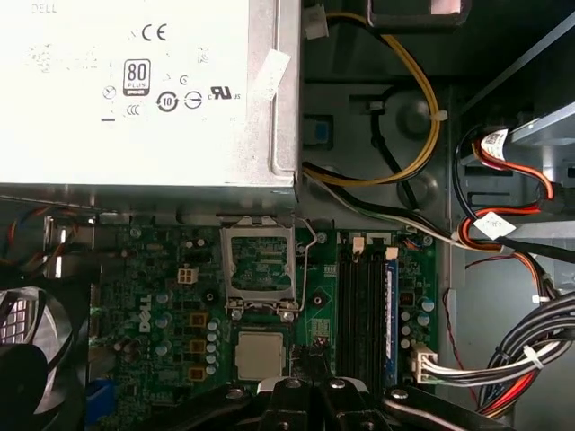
### Camera-to-cpu seen at (x=260, y=355) range?
9.4 inches

### Please tell me the depth of the black socket seen at (x=209, y=295) as seen from the camera.
9.8 inches

### Depth reading at the green motherboard seen at (x=163, y=306)?
9.9 inches

### depth from camera for the grey power supply seen at (x=135, y=90)
4.4 inches

### Measure the cpu seen at (x=260, y=355) to the green motherboard seen at (x=163, y=306), straight line.
3.0 inches

### Which is closer to where the photo was taken from, the surface at (x=270, y=109) or the surface at (x=94, y=239)?
the surface at (x=270, y=109)

